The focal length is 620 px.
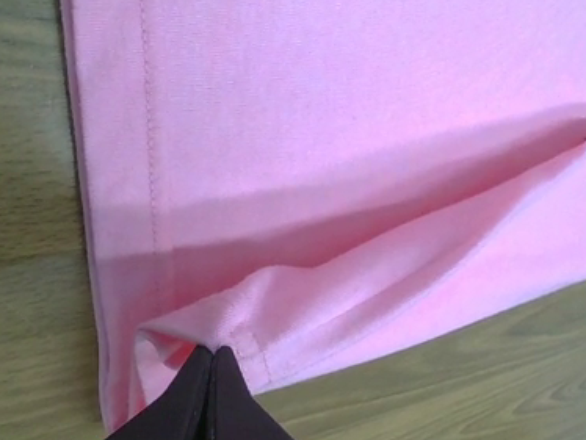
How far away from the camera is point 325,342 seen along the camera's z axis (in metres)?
0.213

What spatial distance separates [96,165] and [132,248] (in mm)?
28

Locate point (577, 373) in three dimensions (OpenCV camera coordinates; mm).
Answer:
(180, 98, 396)

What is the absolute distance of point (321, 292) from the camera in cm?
20.3

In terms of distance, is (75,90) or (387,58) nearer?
(75,90)

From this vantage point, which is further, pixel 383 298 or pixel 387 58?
pixel 383 298

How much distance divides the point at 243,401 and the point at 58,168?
0.085 metres

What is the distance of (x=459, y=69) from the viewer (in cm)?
21.8

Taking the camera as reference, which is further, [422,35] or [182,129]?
[422,35]

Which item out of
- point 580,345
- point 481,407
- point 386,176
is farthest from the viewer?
point 580,345

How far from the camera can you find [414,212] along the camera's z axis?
9.24 inches

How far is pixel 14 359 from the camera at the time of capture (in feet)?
0.548

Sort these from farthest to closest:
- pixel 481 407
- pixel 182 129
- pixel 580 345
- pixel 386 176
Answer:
pixel 580 345, pixel 481 407, pixel 386 176, pixel 182 129

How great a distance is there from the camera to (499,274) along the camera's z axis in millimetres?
271

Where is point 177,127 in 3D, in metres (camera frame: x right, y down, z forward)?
(-0.031, -0.025, 0.166)

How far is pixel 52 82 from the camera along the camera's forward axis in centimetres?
14.4

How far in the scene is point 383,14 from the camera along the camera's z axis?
19.0cm

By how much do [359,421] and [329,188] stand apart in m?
0.130

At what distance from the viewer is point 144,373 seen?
0.184 metres

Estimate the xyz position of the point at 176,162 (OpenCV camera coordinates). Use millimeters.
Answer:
(-32, -16, 170)

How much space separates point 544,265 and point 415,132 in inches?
4.55

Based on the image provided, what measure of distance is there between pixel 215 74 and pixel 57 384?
10.3 cm

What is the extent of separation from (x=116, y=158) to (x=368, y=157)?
0.288 ft
